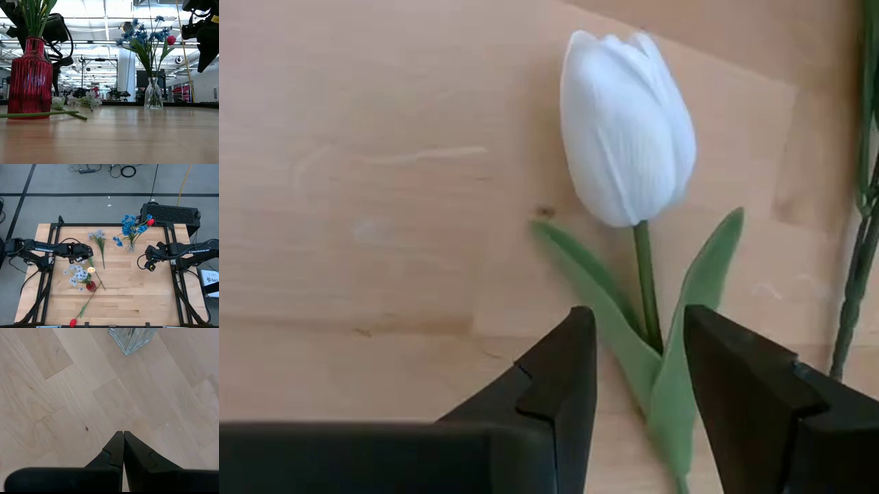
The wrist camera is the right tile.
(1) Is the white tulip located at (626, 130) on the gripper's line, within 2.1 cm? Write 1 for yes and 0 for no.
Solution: 0
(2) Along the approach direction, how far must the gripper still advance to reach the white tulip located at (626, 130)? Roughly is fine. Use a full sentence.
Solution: The white tulip located at (626, 130) lies ahead of the gripper tips, along the gripper axis, by 0.02 m.
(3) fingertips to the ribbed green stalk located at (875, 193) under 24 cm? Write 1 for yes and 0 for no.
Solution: 1
